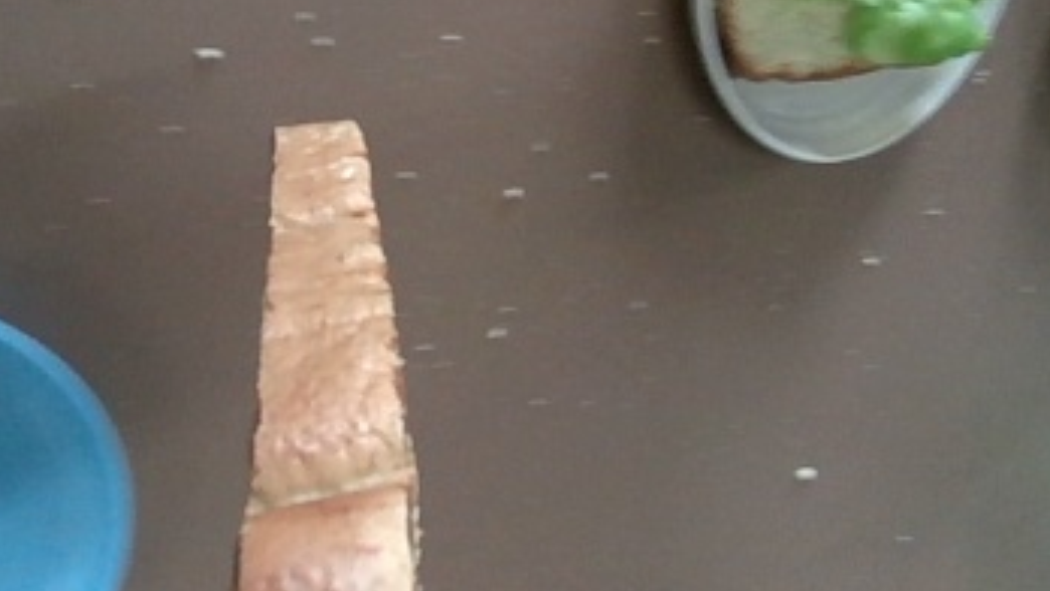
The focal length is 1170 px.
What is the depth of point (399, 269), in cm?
47.2
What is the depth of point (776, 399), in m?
0.614
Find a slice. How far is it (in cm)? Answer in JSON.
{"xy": [330, 535], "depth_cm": 12.3}
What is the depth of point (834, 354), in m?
0.626
